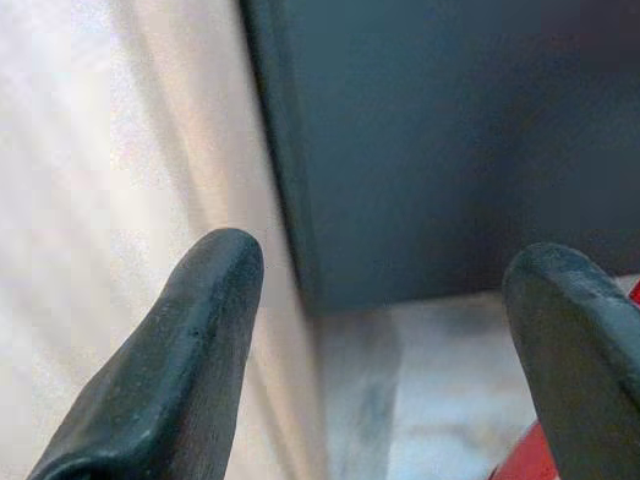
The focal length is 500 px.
Find the depth of the spot at pixel <398, 210>.
(A) 8.5 inches (B) 17.7 inches
(B)

The spot at pixel <88, 52> or the spot at pixel <327, 290>, farther from camera?
(A) the spot at pixel <88, 52> (B) the spot at pixel <327, 290>
(B)

Give the range difference of the spot at pixel <264, 426> relative to the spot at pixel <16, 365>.
(A) 5.4 inches (B) 2.4 inches (C) 3.6 inches (D) 1.6 inches
(B)

Let me know whether the spot at pixel <122, 241> is farther from the camera than 4.8 inches.
(A) Yes (B) No
(A)

Let me know the depth of the spot at pixel <223, 256>.
(A) 1.7 inches (B) 0.4 inches (C) 0.8 inches (D) 3.6 inches
(D)

Between the spot at pixel <88, 52> and the spot at pixel <264, 426>, how far is it?
(A) 70.0 inches (B) 37.3 inches (C) 19.9 inches (D) 10.6 inches
(D)

